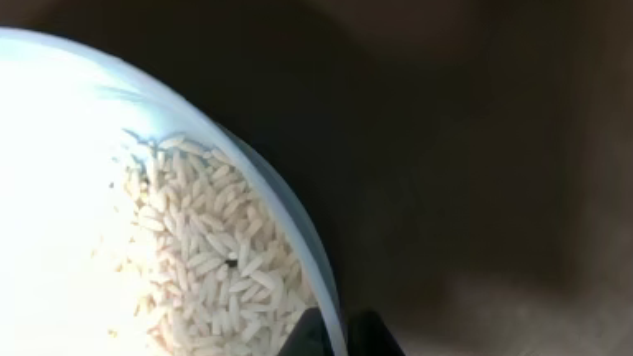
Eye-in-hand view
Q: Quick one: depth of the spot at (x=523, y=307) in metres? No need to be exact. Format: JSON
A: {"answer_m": 0.11}
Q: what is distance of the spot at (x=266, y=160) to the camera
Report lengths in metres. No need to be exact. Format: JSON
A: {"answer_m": 0.12}
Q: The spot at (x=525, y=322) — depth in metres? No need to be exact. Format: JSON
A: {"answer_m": 0.11}
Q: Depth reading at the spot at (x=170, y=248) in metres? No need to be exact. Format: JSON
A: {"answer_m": 0.12}
